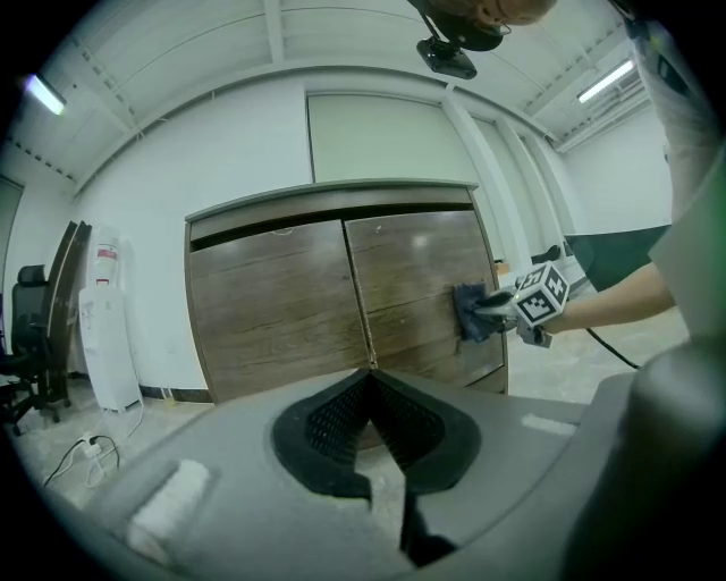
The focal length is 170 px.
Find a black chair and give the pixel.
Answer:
[27, 339]

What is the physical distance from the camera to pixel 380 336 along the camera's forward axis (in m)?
0.337

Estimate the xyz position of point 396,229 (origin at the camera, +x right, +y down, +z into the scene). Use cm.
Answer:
(7.2, -12.9, 36.2)

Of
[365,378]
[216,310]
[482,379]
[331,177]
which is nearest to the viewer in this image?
[365,378]

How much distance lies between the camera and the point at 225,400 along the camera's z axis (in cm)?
27.3

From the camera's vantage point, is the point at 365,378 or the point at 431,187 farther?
the point at 431,187

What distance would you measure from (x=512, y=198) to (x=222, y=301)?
6.634 ft

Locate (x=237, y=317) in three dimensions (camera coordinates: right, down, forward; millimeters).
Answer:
(-254, 59, 296)

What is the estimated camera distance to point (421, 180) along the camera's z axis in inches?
14.83

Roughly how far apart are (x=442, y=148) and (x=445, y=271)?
1629 millimetres

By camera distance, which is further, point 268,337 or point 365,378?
point 268,337

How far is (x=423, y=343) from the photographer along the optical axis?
13.74 inches

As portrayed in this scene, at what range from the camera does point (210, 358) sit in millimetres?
276

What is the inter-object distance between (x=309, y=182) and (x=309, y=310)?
0.890 m

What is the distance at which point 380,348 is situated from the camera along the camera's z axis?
33.5 cm

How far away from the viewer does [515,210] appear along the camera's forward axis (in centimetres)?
113.8

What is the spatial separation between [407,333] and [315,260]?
9.50 inches

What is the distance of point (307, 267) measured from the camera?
12.93 inches
